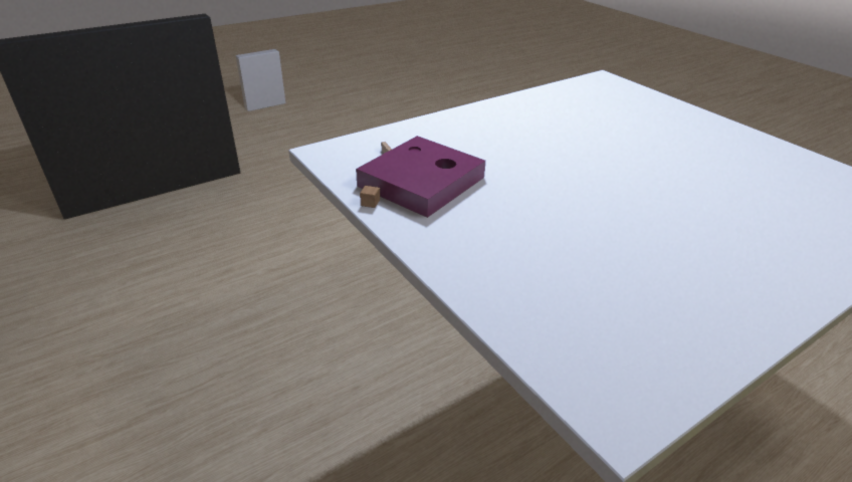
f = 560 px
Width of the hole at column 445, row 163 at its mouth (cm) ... 4
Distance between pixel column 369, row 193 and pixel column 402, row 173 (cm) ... 8
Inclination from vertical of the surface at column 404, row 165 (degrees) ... 90
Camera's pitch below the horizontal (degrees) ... 36
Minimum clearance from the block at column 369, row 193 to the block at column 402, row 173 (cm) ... 1
